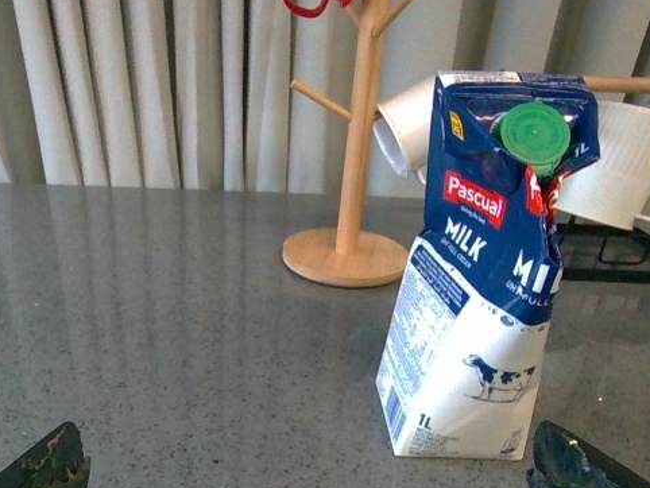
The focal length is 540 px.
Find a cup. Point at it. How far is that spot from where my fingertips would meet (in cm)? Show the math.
Where the fingertips would meet: at (297, 430), depth ≈ 10.2 cm
Cup: at (608, 193), depth ≈ 46.1 cm
Ahead = object depth − fingertip depth = 46.1 − 10.2 = 35.9 cm
Right of the fingertips ≈ 30.1 cm
Down from the fingertips ≈ -12.8 cm
Straight-line distance = √(ahead² + right² + down²) = √(35.9² + 30.1² + (-12.8)²) = 48.6 cm
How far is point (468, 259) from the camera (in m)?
0.260
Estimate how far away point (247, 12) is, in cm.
63.0
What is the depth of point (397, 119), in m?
0.450
